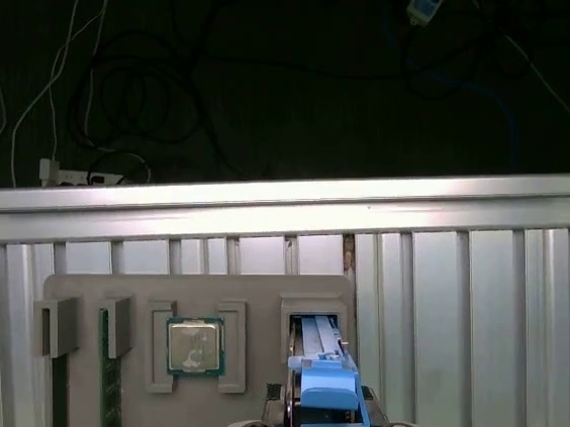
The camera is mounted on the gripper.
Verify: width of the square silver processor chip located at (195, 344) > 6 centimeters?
no
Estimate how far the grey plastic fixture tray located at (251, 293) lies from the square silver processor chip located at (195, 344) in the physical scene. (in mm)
Roughly 48 millimeters in a straight line.
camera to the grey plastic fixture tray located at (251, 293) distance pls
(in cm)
I'd say 26.7 centimeters.
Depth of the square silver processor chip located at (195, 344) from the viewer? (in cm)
Roughly 25.5 centimeters.
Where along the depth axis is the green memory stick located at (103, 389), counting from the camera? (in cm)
Depth: 25.1 centimeters.
